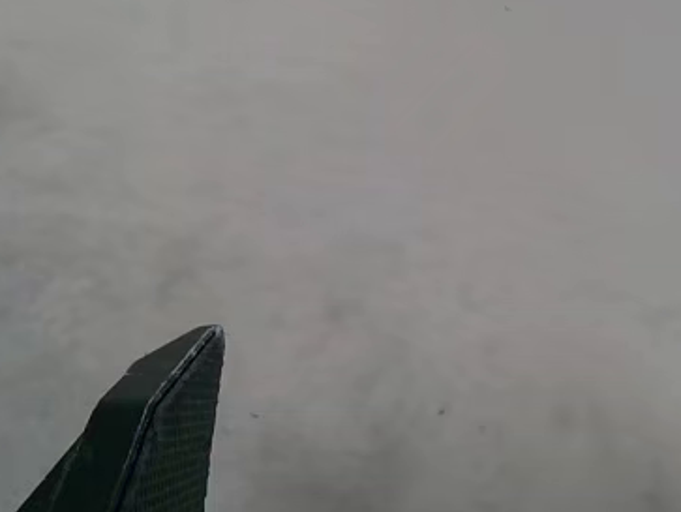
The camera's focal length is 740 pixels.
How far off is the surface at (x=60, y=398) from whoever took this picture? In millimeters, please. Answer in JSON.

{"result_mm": 163}

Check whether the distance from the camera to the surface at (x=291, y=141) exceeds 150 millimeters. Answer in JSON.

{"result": true}

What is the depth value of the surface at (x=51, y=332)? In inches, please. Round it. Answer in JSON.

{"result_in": 7}

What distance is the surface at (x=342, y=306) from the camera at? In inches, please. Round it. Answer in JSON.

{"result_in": 7}

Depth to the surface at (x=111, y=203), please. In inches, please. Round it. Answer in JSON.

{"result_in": 8}

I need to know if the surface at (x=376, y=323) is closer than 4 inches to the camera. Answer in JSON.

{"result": false}

